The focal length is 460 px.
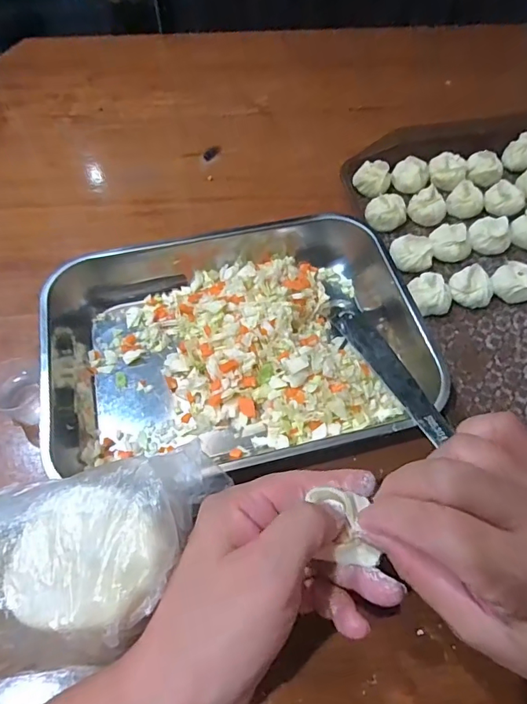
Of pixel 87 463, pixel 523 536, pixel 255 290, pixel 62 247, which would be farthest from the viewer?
pixel 62 247

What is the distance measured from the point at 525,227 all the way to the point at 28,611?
17.01 inches

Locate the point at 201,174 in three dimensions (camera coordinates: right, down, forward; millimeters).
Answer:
(-60, -173, 450)

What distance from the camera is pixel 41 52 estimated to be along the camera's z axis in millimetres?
561

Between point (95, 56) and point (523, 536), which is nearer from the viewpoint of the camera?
point (523, 536)

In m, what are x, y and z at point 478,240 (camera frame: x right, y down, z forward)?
(0.181, -0.094, 0.388)

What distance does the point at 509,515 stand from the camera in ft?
0.562

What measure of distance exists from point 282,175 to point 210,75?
0.195 m

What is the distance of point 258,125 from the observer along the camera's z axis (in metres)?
0.492

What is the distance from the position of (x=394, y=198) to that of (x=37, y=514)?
0.354 meters

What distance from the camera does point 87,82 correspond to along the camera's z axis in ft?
1.751

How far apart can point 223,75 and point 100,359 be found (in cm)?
38.9

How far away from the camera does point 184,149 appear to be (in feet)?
1.544

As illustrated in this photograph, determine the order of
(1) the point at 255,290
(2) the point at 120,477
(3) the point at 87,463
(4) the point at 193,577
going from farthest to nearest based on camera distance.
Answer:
(1) the point at 255,290 > (3) the point at 87,463 > (2) the point at 120,477 > (4) the point at 193,577

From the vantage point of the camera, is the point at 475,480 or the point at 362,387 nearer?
the point at 475,480

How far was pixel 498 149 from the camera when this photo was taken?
1.467 feet

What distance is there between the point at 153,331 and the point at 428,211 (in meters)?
0.259

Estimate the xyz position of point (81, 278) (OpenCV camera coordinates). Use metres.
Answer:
(-0.136, -0.055, 0.346)

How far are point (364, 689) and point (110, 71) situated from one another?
2.082 ft

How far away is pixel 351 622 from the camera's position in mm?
205

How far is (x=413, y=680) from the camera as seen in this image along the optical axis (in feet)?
0.820

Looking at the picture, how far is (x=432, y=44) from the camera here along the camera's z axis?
1.814ft

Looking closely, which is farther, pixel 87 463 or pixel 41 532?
pixel 87 463
